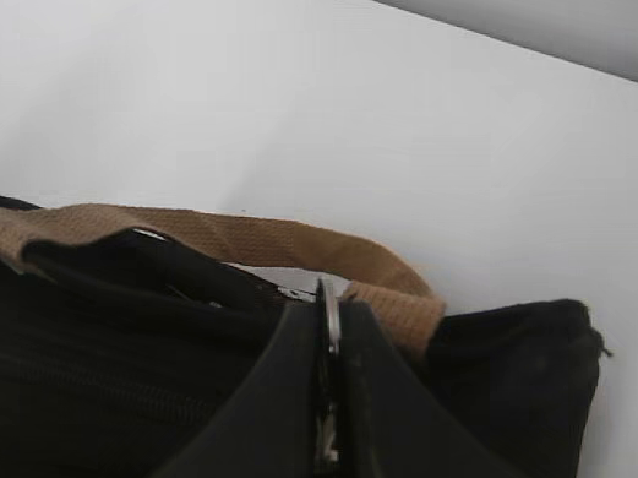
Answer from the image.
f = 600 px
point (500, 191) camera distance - 34.1 cm.
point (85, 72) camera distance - 47.4 cm.
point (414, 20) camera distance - 40.2 cm.
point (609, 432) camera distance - 28.5 cm.
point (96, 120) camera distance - 45.4 cm.
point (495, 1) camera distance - 40.1 cm.
